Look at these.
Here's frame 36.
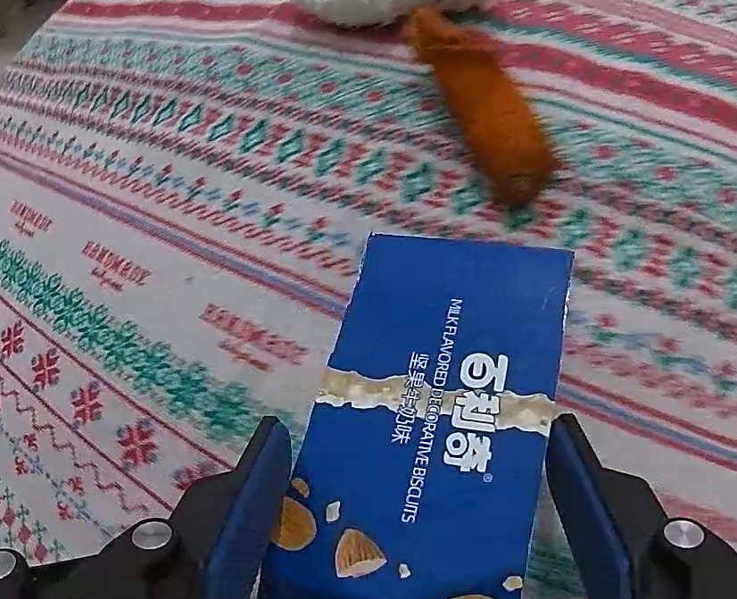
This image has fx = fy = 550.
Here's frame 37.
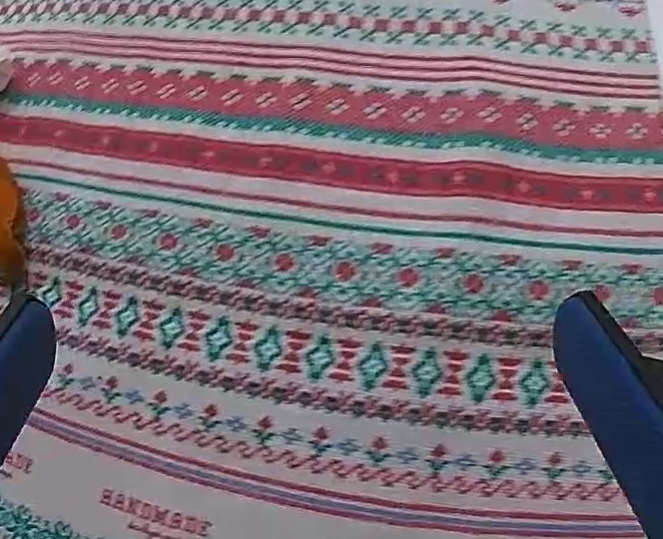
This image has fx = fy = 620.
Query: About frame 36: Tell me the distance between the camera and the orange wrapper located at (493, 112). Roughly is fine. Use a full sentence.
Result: The distance from the camera to the orange wrapper located at (493, 112) is 17 centimeters.
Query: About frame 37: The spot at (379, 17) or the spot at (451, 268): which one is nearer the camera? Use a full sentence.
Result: Between the spot at (379, 17) and the spot at (451, 268), the one closer to the camera is the spot at (451, 268).
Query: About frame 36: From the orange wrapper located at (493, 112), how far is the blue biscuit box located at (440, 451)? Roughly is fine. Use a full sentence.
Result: The distance separating the orange wrapper located at (493, 112) and the blue biscuit box located at (440, 451) is roughly 11 centimeters.
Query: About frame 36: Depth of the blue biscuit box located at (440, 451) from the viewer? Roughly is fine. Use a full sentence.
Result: The estimated depth of the blue biscuit box located at (440, 451) from the camera is 11 centimeters.
